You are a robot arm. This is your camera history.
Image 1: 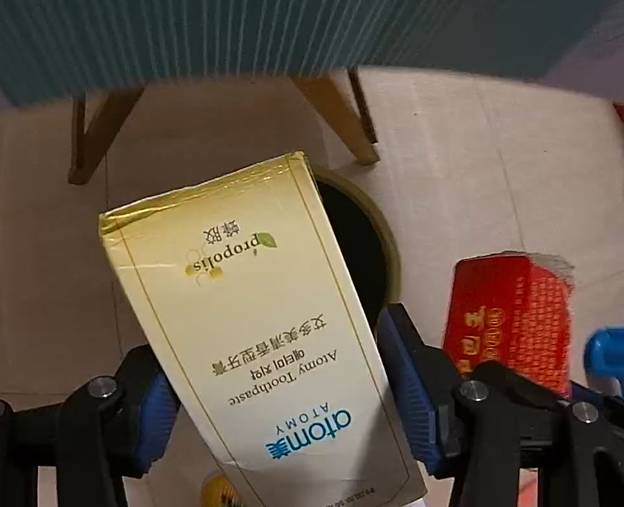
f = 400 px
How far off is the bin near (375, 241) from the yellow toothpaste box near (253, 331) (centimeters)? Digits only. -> 35.5
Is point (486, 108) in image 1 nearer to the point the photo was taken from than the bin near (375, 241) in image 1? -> nope
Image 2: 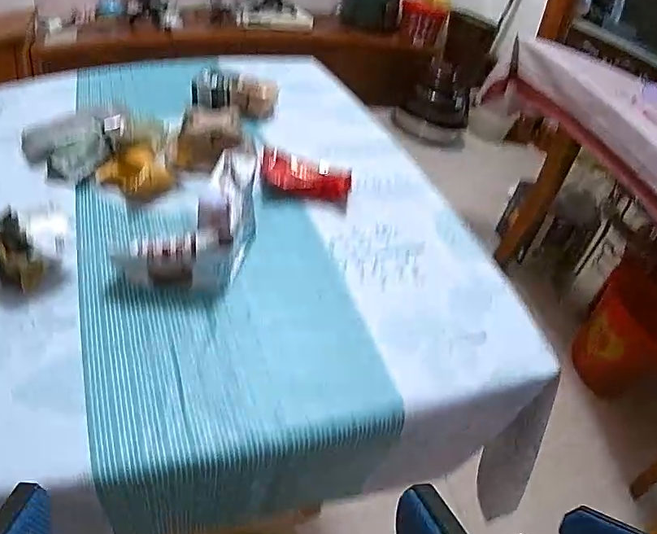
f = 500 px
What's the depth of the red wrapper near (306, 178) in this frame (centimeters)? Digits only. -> 52.0
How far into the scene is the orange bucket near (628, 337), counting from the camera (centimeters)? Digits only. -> 118.9
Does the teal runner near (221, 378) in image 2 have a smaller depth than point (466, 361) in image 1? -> nope
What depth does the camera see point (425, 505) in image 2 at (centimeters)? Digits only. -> 10.2
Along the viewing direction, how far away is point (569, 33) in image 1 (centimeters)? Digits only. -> 11.8
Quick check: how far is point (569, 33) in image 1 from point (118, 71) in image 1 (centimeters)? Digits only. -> 17.3
